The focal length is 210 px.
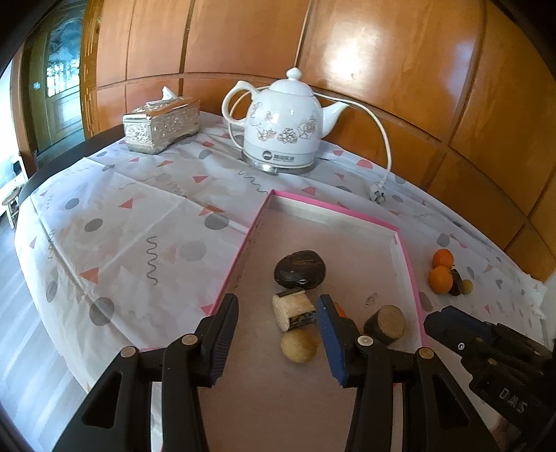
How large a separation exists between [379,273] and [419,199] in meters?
0.32

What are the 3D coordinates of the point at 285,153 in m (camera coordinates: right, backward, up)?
(0.017, -0.347, 0.153)

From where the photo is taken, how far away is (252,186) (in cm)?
31.4

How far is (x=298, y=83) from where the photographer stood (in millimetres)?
297

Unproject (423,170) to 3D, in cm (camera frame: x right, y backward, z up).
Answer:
(35.2, -40.1, 17.2)

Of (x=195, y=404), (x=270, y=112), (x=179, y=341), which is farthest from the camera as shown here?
(x=270, y=112)

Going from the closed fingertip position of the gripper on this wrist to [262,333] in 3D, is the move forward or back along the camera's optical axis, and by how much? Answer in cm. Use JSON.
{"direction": "forward", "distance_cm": 3.5}

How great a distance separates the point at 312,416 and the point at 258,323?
0.300ft

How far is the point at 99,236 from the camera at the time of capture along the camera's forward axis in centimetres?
20.3

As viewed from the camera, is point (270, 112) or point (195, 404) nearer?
point (195, 404)

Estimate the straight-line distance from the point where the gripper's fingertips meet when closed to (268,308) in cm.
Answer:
5.8

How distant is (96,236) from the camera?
0.20m

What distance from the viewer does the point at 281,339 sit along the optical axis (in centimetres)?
16.4

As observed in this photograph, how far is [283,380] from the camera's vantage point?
13.9 cm

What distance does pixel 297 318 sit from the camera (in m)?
0.15

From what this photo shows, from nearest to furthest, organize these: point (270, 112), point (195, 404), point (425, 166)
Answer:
1. point (195, 404)
2. point (270, 112)
3. point (425, 166)

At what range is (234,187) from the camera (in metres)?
0.31

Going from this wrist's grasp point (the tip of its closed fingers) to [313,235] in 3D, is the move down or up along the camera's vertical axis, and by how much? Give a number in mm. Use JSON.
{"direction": "up", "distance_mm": 43}

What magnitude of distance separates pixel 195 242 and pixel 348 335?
0.19 m

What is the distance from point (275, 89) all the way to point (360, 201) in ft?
0.80

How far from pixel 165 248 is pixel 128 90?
87.4 cm

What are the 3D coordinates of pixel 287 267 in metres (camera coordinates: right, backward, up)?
(0.010, -0.186, -0.023)

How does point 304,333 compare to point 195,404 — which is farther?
point 304,333

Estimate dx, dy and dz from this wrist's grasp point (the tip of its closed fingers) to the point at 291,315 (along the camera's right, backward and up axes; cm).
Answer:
(1.2, -2.1, -1.9)

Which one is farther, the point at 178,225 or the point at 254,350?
the point at 178,225

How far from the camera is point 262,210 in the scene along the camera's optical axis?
0.24 m

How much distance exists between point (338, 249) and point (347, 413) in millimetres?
184
